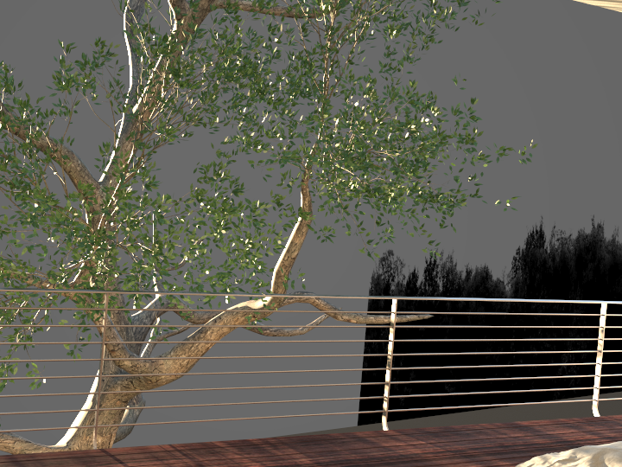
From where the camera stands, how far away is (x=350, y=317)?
11944 mm

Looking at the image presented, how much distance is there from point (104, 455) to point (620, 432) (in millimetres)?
3128

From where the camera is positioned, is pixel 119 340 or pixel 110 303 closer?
pixel 110 303

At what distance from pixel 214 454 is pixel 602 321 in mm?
2847

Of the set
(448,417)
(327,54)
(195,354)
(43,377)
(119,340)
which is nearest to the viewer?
(43,377)

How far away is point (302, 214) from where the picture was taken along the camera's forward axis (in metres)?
8.06

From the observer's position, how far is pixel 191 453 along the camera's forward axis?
384 centimetres

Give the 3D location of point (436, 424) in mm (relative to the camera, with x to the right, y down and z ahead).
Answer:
(4968, 7516, 30526)

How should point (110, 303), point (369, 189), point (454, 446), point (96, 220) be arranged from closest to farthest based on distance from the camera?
point (454, 446)
point (110, 303)
point (369, 189)
point (96, 220)

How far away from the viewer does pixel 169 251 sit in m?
6.68

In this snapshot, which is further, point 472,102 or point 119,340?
point 119,340

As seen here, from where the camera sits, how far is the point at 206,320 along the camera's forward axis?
13.7 meters

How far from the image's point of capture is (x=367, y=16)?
25.1 ft

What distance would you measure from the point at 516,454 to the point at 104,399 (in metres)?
8.40

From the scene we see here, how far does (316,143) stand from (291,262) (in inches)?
81.5

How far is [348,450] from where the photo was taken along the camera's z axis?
161 inches

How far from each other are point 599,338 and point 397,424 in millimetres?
26140

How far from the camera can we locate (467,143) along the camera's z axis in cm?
660

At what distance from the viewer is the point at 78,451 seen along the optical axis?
3.74 metres

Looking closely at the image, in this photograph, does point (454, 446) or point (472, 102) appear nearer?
point (454, 446)

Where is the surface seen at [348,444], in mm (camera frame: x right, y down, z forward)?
(202, 1133, 4164)

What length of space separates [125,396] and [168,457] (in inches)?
317

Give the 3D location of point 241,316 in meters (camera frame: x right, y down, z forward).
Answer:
(-0.97, 1.15, 10.80)
